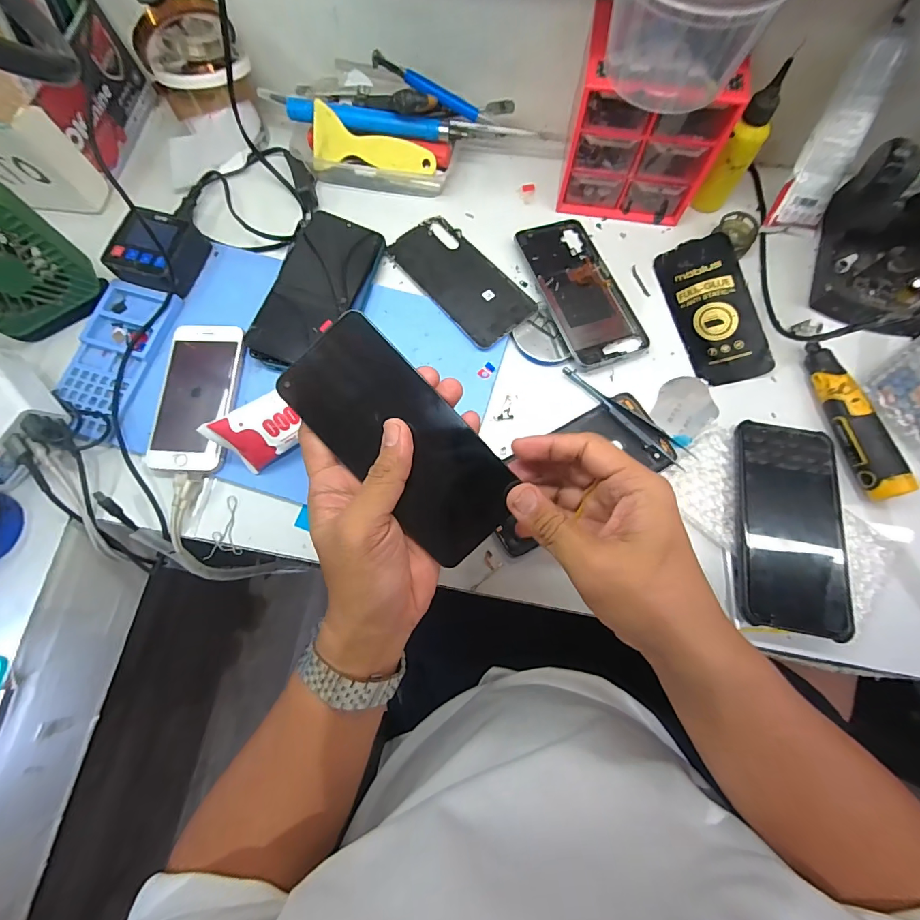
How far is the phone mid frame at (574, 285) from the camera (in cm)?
40.3
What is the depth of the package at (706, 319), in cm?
39.7
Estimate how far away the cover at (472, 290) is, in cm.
40.9
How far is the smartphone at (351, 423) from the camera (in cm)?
26.5
